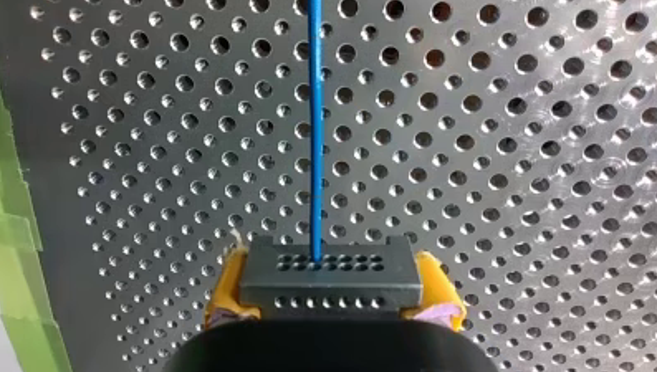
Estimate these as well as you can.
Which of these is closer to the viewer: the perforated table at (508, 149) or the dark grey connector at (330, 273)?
the dark grey connector
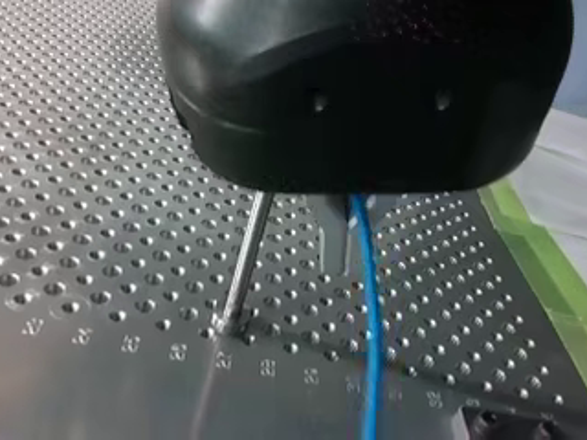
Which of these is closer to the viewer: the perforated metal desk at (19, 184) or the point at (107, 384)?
the point at (107, 384)
